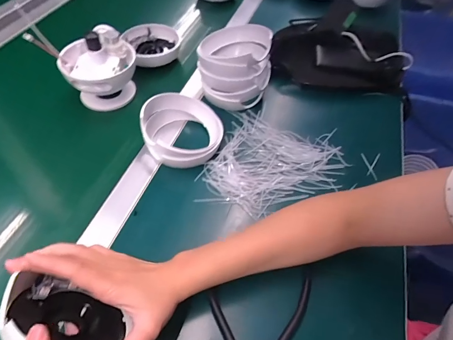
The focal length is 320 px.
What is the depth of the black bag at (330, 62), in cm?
66.1
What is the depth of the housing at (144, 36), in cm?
64.4
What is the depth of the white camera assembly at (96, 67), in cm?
54.2
